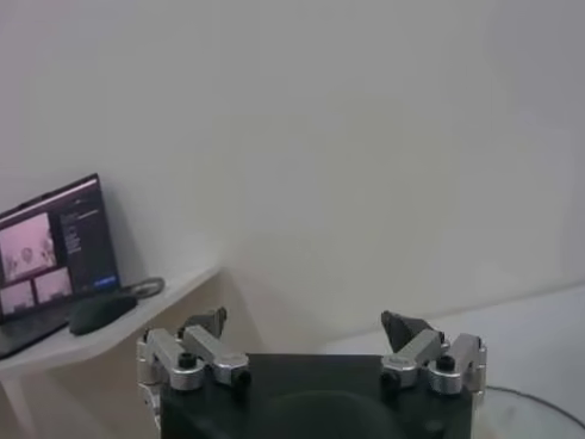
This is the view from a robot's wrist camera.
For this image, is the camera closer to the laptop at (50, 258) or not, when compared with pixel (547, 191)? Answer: no
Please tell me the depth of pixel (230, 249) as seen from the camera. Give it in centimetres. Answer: 79.3cm
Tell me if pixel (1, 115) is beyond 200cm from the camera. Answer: no
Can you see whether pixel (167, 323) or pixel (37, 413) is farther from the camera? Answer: pixel (37, 413)
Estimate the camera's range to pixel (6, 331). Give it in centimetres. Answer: 75.8cm
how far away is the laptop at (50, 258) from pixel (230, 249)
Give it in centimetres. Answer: 41.8cm
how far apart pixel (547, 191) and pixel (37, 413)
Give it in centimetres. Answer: 125.8cm
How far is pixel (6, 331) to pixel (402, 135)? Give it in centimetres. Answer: 83.5cm
